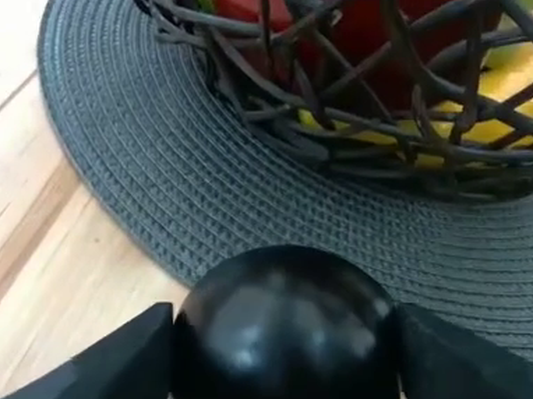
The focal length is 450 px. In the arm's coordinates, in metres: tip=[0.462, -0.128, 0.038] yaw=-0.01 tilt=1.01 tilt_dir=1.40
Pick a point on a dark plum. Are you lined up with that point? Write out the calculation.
Dark plum: pixel (281, 356)
Where the gripper would land, going straight down: (285, 325)
Error right in the picture ≈ -0.005 m
Error up in the picture ≈ -0.013 m
Picture right, in the arm's axes = (cos(yaw), sin(yaw)) = (cos(-0.01), sin(-0.01)) = (1.000, -0.010)
Picture up, in the arm's axes = (-sin(yaw), cos(yaw)) = (0.010, 1.000)
Move = error right × picture right + error up × picture up = -0.005 × (1.000, -0.010) + (-0.013) × (0.010, 1.000) = (-0.005, -0.013) m
Goal = tip + move = (0.462, -0.128) + (-0.005, -0.013) = (0.457, -0.141) m
Distance to move = √((-0.005)² + (-0.013)²) = 0.014 m
Lined up (within 0.02 m)? 0.014 < 0.02, so yes
